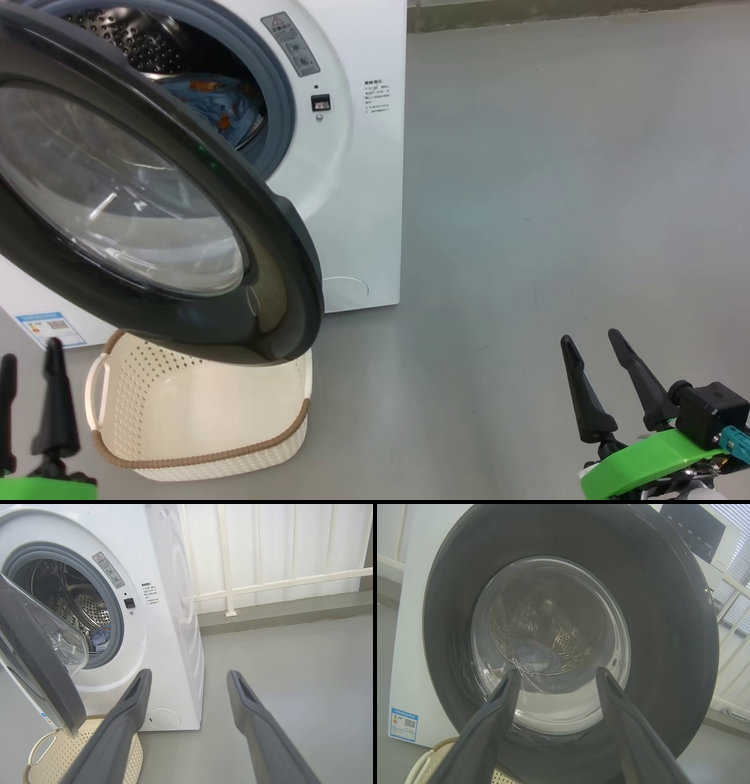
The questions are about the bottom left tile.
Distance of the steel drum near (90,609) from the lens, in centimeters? 77.1 centimeters
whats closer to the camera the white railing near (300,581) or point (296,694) point (296,694)
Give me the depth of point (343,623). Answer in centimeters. 101.4 centimeters
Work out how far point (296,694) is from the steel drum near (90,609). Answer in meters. 0.847 meters
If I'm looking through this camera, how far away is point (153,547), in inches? 14.2 inches
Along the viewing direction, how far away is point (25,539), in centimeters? 38.5 centimeters
